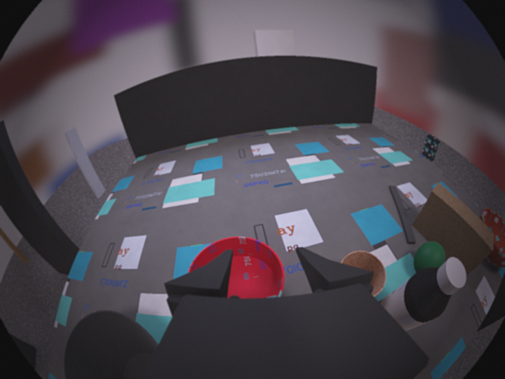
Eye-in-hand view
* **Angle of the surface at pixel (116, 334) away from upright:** 27 degrees
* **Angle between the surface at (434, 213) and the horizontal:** 90 degrees
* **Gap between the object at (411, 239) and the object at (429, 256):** 2.7 centimeters
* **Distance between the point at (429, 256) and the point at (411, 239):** 7.6 centimeters
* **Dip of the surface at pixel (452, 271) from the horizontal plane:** 0 degrees
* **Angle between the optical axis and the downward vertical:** 52 degrees
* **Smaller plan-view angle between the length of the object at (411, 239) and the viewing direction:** 24 degrees
